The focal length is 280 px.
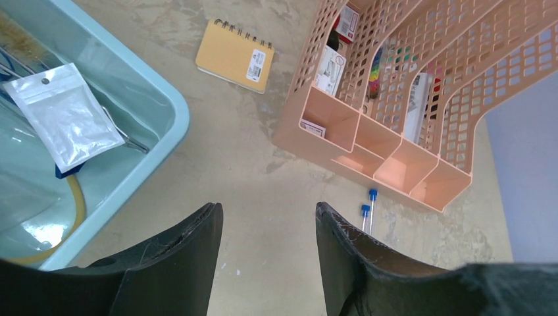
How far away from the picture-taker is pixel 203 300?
0.366 feet

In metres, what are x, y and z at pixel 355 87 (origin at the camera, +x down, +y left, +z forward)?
(-0.111, -0.110, 0.430)

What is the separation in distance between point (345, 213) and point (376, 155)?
106 mm

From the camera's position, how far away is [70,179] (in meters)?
0.306

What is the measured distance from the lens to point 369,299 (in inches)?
2.38

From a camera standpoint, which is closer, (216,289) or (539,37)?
(216,289)

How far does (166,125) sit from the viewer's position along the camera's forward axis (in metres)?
0.277

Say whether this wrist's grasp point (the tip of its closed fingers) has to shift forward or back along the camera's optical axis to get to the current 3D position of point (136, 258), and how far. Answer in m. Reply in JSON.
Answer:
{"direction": "back", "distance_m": 0.074}

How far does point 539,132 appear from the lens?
23.22 inches

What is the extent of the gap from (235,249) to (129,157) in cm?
17.4

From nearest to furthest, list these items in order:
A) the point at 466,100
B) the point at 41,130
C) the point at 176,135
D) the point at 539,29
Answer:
the point at 176,135
the point at 41,130
the point at 539,29
the point at 466,100

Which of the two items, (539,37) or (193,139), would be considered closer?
(193,139)

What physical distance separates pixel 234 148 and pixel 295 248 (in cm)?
16.8

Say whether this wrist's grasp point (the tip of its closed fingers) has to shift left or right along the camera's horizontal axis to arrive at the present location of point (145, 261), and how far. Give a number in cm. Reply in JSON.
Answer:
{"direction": "left", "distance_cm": 2.8}

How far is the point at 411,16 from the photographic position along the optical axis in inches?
19.67

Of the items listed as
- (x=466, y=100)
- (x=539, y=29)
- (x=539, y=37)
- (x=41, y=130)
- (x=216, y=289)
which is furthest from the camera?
(x=466, y=100)

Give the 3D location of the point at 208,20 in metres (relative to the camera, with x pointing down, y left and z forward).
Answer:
(-0.205, 0.109, 0.411)

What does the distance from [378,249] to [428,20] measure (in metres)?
0.509

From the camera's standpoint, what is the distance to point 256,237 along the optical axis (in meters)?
0.388

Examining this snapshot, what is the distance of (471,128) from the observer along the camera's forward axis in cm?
49.8

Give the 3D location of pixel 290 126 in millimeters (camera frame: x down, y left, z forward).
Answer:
(-44, -9, 367)

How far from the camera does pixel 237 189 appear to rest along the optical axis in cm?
38.9

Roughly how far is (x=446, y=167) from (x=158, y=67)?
0.462 metres

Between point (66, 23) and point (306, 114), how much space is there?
0.300 metres

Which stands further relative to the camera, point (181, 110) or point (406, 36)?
point (406, 36)

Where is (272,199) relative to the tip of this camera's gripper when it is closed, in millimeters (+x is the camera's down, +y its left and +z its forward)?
(31, 8, 259)

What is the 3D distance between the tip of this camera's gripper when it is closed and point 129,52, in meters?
0.178
